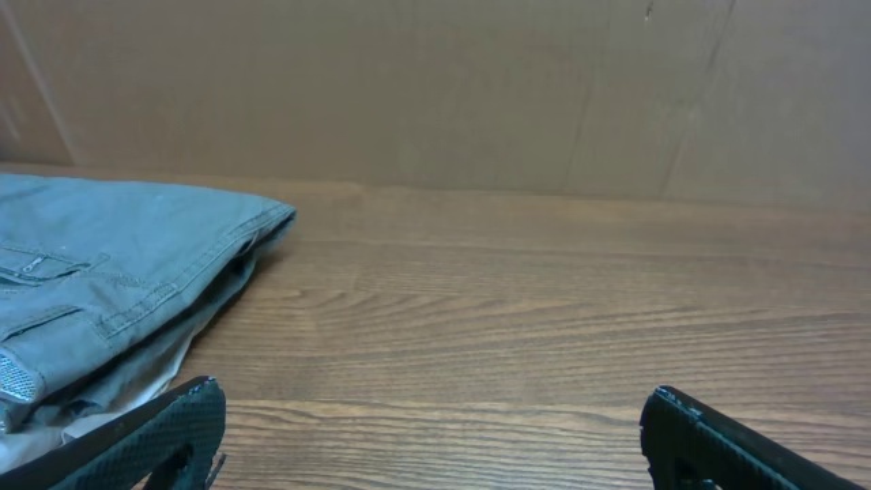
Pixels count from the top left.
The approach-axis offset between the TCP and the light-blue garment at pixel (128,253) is 194 millimetres.
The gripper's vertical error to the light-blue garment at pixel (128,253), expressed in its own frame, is 63 millimetres down.
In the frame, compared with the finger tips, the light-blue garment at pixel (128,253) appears higher.
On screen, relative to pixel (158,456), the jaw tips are higher.
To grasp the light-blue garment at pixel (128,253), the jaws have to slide left.
